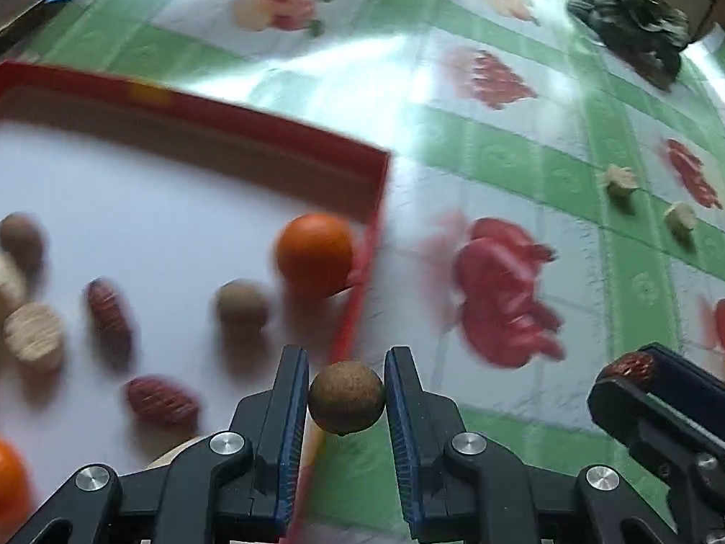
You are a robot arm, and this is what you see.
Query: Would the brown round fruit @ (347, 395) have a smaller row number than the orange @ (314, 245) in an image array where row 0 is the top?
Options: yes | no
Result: no
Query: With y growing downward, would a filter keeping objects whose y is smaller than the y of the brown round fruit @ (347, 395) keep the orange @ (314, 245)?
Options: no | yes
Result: yes
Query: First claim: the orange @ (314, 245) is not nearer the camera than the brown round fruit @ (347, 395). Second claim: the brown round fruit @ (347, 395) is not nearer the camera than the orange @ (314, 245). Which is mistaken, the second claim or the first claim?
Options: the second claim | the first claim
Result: the second claim
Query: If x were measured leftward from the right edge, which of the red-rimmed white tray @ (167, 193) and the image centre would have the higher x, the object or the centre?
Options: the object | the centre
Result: the object
